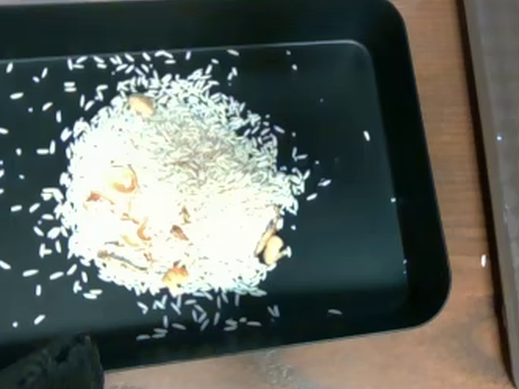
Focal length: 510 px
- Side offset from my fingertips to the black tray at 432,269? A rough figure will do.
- Looks like 61 mm to the right.
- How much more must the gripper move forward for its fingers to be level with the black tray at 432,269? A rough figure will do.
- Close to 153 mm.
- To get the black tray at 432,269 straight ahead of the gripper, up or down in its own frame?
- Move the gripper down.
